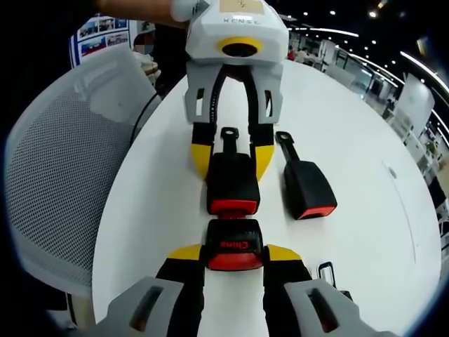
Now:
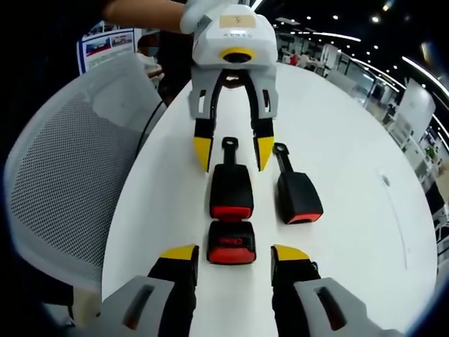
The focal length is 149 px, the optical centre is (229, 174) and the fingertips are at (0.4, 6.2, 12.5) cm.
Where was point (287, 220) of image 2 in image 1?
[297, 215]
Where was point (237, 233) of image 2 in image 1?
[240, 234]
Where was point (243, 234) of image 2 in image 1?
[248, 236]
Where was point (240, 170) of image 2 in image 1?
[242, 159]
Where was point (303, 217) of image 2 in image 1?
[315, 212]
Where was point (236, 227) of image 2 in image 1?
[240, 226]
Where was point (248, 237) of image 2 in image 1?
[254, 239]
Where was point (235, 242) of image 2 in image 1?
[239, 246]
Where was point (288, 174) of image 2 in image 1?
[295, 163]
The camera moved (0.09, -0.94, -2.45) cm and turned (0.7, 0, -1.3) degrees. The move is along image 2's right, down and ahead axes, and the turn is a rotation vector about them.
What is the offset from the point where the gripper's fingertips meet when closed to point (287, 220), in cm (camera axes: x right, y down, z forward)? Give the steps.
Match in image 1: (297, 215)
Lens distortion: small
With the camera's turn undone = (297, 215) rotated by (-0.7, 0, 1.3) degrees = (296, 219)
Parallax in x = 296 - 287 = 9 px, too small to triangulate
Depth ≈ 17.0 cm
Right of the camera ≈ 7.2 cm
Down from the camera ≈ 5.7 cm
Offset = (right, down, depth) - fingertips = (7.2, 5.7, 17.0) - (0.4, 6.2, 12.5) = (6.8, -0.5, 4.5) cm
If I closed now, would that point be between the fingertips? no
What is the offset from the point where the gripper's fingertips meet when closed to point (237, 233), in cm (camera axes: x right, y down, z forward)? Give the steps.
Match in image 1: (240, 234)
Lens distortion: small
With the camera's turn undone = (240, 234) rotated by (-0.7, 0, 1.3) degrees = (239, 236)
Parallax in y = 236 - 233 = 3 px, too small to triangulate
Depth ≈ 14.4 cm
Right of the camera ≈ 0.8 cm
Down from the camera ≈ 6.0 cm
Offset = (right, down, depth) - fingertips = (0.8, 6.0, 14.4) - (0.4, 6.2, 12.5) = (0.4, -0.2, 1.9) cm
If I closed now, would that point be between the fingertips? no
